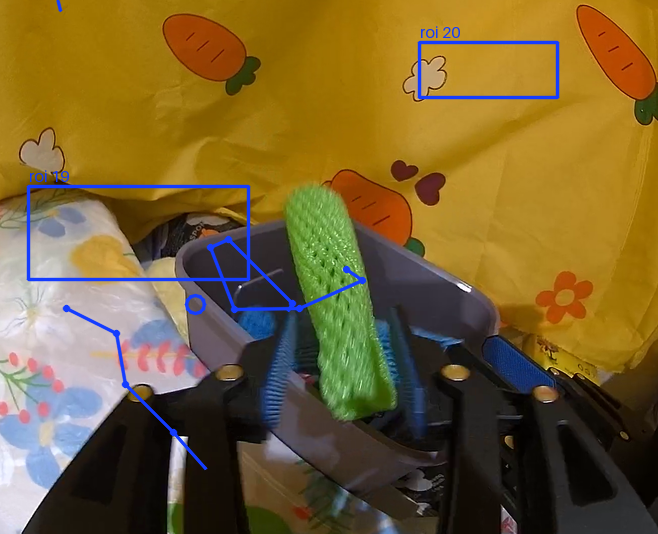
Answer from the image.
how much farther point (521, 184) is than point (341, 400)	22.0 centimetres
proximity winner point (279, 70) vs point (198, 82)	point (198, 82)
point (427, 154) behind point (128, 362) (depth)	16.4 centimetres
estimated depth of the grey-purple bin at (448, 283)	31.8 centimetres
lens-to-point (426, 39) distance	30.4 centimetres
